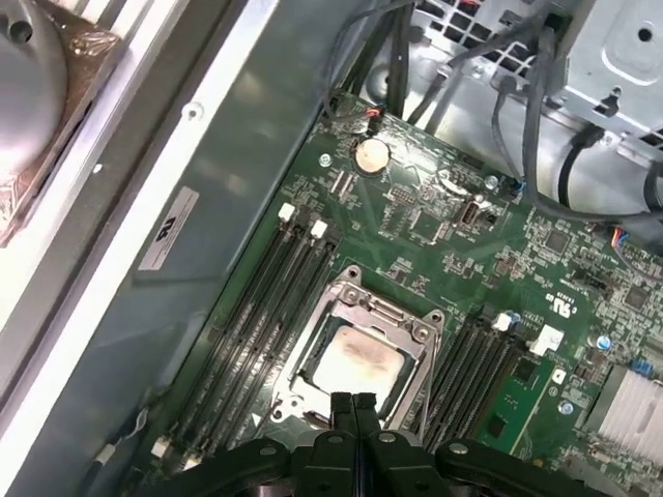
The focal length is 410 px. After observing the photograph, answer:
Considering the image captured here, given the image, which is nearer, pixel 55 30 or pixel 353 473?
pixel 353 473

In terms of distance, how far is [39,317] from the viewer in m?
0.093

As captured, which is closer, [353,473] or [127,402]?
[353,473]

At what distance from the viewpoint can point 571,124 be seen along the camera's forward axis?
0.261m

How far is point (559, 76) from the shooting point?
171mm

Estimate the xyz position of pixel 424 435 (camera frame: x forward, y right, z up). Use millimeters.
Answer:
(238, 55, -106)

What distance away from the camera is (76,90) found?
262mm

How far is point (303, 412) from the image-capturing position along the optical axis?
0.235 m

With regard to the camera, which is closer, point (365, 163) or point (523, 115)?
point (365, 163)

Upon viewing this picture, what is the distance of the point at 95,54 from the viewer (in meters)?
0.263

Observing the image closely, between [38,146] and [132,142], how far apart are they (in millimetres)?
216

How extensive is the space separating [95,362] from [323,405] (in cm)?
13.5

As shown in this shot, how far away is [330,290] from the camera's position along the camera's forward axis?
0.241m

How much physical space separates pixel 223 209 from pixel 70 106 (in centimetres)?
16.7

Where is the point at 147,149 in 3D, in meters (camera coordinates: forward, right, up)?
(0.096, -0.042, 0.024)

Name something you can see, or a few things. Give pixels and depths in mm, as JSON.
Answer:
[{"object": "cpu cover", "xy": [365, 307], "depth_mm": 240}]

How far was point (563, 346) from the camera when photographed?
243 millimetres

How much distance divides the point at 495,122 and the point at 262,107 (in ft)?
0.541
